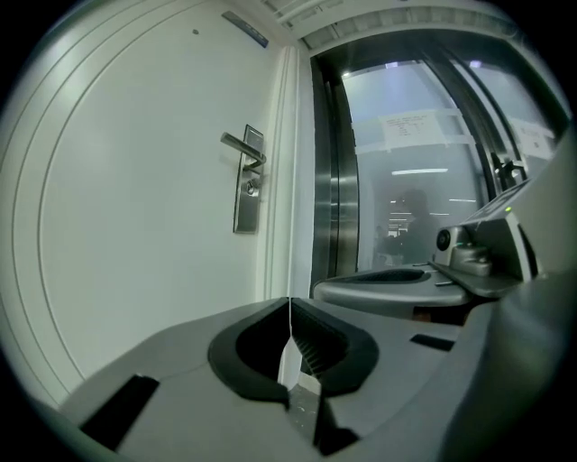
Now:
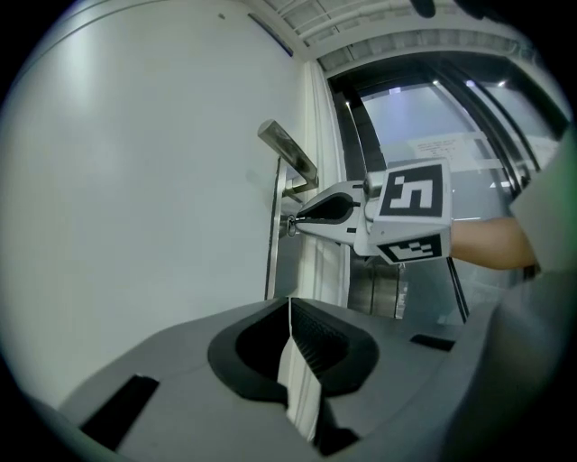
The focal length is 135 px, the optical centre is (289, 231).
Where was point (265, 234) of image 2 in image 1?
[232, 192]
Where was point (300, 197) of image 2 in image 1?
[257, 169]
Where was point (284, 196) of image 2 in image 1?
[244, 170]
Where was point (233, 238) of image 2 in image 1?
[213, 193]
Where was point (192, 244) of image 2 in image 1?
[193, 195]
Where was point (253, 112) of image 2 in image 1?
[223, 119]
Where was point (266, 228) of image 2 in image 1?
[232, 189]
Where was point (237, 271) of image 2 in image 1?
[215, 209]
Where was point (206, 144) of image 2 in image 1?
[197, 147]
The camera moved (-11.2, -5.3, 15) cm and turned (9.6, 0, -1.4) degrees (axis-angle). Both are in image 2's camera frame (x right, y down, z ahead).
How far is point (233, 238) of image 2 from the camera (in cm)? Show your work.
Match in image 1: (213, 193)
Lens distortion: too large to triangulate
Estimated depth ~ 15.5 cm
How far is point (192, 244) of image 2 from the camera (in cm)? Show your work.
Match in image 1: (193, 195)
Lens distortion: too large to triangulate
Estimated depth ~ 11.7 cm
